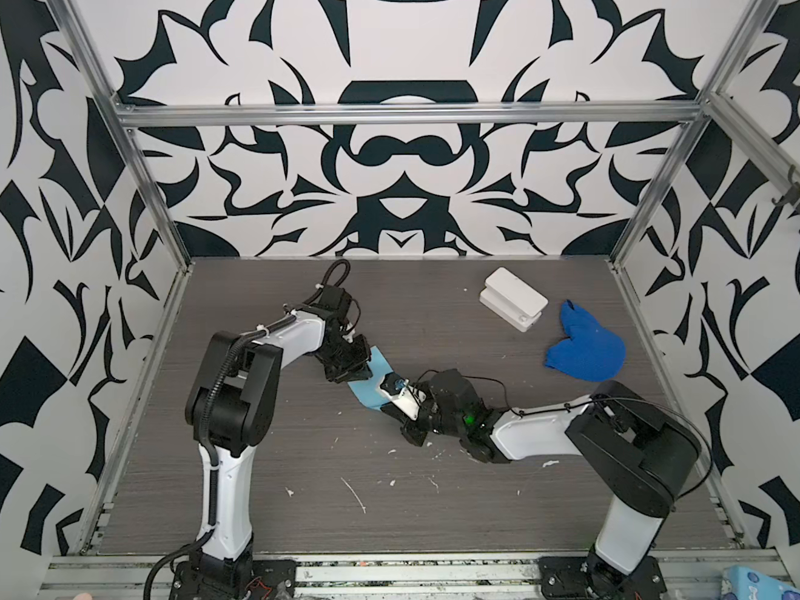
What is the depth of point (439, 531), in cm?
81.5
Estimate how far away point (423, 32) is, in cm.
85.5
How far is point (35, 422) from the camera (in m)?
0.751
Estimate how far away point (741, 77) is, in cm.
88.2
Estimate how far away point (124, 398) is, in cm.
102.6
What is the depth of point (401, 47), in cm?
87.2
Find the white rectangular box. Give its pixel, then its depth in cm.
(514, 301), 107.1 cm
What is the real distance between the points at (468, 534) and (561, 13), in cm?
95.0
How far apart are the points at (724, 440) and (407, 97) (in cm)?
94.8
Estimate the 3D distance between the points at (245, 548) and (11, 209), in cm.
61.9
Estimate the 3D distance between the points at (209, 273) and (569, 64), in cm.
98.1
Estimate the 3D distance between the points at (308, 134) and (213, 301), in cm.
49.5
